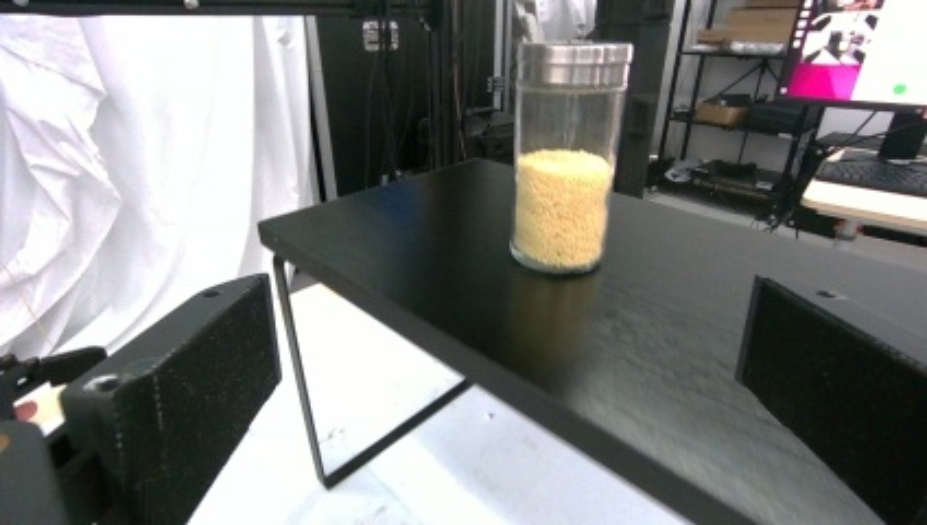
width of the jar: 0.044 meters
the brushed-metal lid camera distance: 0.184 meters
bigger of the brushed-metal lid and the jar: The jar
